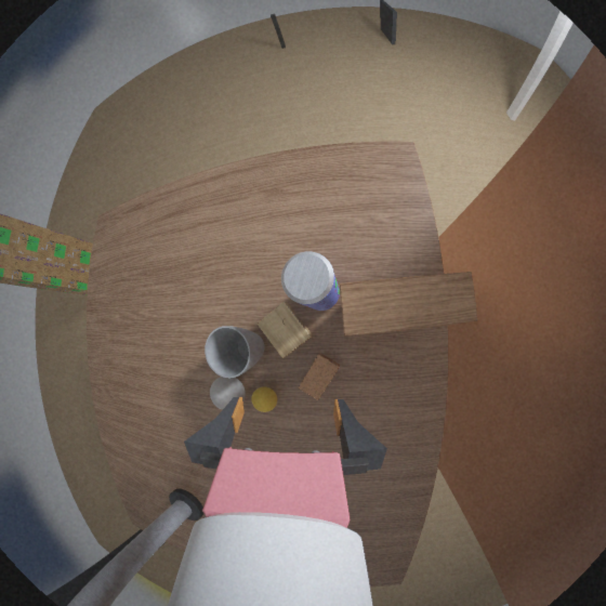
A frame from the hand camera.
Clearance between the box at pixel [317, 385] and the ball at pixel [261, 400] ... 3.7 centimetres
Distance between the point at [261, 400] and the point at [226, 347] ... 9.5 centimetres
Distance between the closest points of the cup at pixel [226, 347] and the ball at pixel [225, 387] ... 2.2 centimetres
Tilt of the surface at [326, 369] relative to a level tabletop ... 0 degrees
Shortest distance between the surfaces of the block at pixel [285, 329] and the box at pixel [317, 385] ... 2.7 centimetres
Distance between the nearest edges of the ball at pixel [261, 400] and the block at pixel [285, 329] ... 5.3 centimetres
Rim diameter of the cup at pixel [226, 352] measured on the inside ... 6.4 centimetres
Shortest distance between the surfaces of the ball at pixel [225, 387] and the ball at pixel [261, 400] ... 1.2 centimetres
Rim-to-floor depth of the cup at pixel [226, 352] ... 7.8 centimetres
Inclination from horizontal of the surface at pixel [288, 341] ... 0 degrees
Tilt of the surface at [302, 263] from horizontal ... 0 degrees
